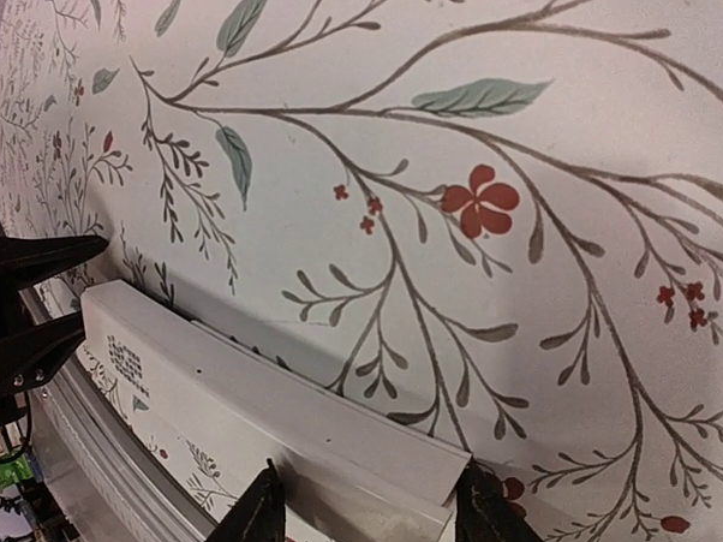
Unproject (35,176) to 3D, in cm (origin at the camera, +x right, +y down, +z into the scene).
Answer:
(-23.7, -7.0, 22.7)

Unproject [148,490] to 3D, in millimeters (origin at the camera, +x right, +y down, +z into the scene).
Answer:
(-137, 141, 212)

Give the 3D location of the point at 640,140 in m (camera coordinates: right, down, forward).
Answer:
(0.052, -0.024, 0.061)

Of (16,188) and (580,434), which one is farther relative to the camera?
(16,188)

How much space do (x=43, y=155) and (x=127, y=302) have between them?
6.85 inches

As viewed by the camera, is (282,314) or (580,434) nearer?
(580,434)

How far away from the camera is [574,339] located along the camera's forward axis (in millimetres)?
75

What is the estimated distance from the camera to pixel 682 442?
0.064 metres

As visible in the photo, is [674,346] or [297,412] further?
[297,412]

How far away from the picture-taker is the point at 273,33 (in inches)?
3.88

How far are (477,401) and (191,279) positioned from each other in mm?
101

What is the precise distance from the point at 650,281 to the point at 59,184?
0.277m

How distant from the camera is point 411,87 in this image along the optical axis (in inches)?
3.26

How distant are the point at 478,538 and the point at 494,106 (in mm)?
88

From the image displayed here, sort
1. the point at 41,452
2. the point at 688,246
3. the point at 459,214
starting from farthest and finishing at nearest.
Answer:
the point at 41,452, the point at 459,214, the point at 688,246

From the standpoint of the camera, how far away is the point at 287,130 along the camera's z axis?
0.102 m

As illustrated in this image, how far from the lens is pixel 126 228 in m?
0.155

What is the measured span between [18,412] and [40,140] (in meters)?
0.181

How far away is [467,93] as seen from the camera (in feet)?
0.252

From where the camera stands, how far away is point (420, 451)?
0.294 ft

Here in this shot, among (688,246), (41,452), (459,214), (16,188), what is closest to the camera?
(688,246)

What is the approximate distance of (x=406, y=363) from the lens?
3.79 inches

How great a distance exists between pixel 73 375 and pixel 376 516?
27.9cm
